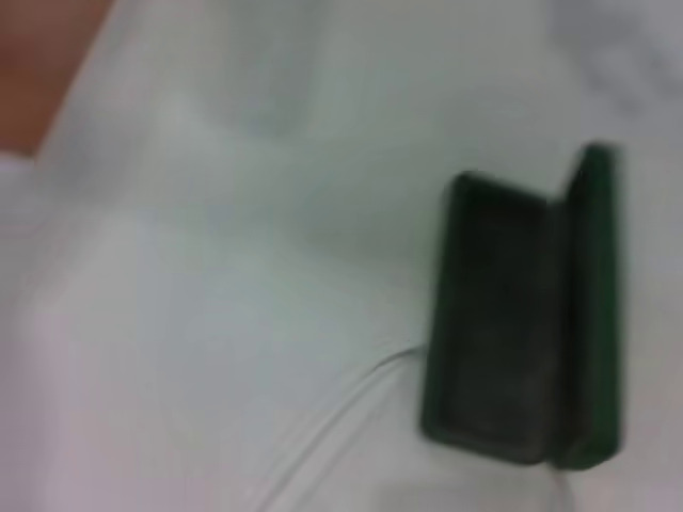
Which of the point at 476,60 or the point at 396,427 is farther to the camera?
the point at 476,60

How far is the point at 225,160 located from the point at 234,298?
79mm

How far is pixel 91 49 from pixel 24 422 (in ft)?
0.651

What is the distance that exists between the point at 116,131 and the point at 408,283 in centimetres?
17.5

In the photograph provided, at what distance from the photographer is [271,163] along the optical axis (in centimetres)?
36.3

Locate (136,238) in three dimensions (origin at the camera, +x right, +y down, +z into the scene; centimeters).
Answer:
(-10.6, -1.0, 32.3)

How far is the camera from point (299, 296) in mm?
339

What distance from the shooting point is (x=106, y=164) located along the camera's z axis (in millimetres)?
332

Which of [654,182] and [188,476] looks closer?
[188,476]

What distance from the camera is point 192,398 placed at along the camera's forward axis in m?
0.305

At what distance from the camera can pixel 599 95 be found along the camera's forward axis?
0.481m

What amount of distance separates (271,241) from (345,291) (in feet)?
0.157

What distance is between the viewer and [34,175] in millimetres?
319

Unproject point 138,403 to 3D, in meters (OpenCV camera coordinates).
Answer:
(-0.096, 0.067, 0.297)

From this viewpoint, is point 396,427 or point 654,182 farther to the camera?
point 654,182

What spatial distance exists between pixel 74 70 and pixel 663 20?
0.472 m

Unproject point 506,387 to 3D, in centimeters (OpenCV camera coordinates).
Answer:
(8.2, 6.8, 33.9)

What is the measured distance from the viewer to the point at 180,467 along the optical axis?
0.965 ft

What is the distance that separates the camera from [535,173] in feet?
1.389

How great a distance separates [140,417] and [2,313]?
0.252ft

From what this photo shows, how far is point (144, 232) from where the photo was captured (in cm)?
32.5
